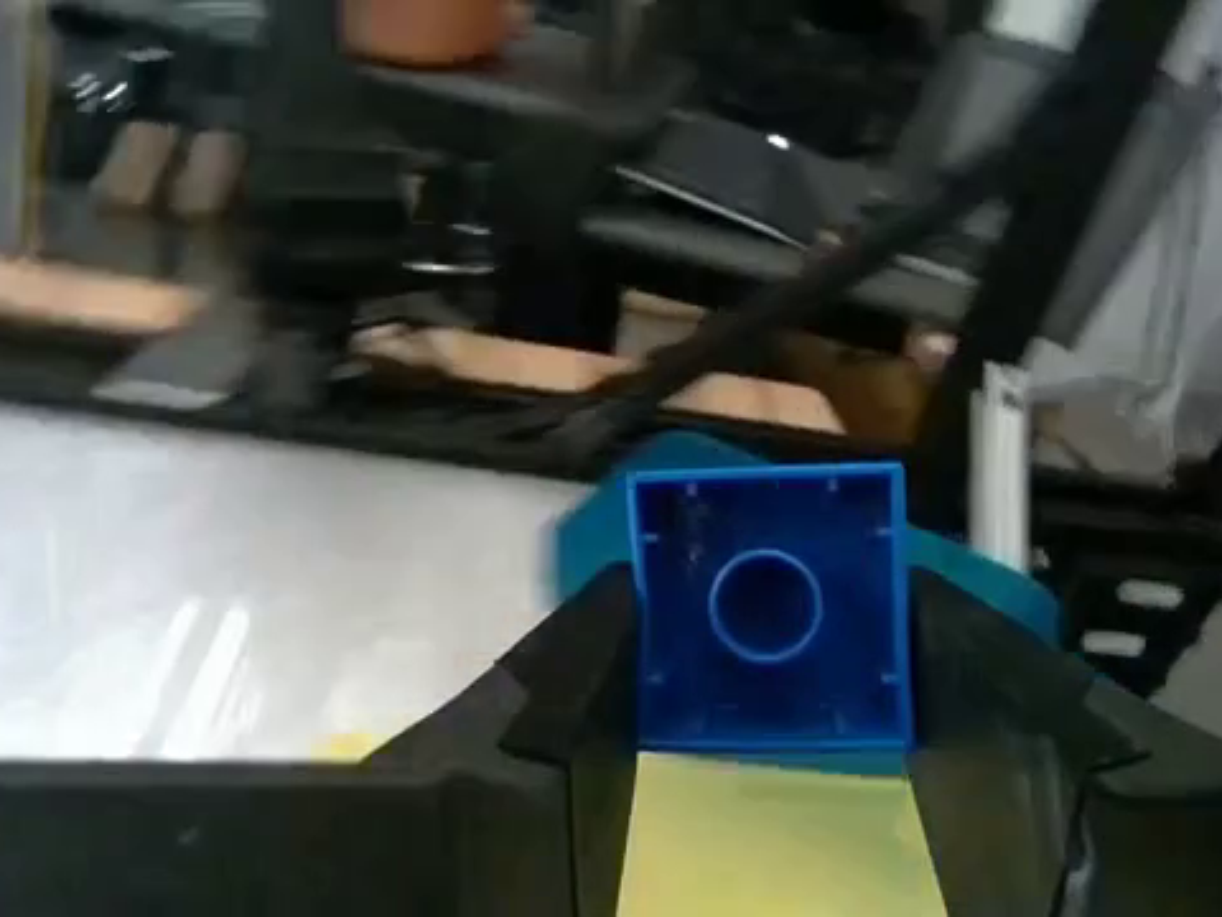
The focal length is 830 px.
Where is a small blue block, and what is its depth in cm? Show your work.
Location: (765, 612)
Edge pixels: (764, 466), (773, 754)
Size in the image = √((773 - 764)² + (754 - 466)²) = 288 px
Physical size ≈ 3.4 cm
Depth = focal length · physical size / size in the image = 830 · 3.4 / 288 = 9.8 cm
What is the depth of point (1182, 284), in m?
2.800
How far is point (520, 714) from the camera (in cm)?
6.7
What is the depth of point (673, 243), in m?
0.741
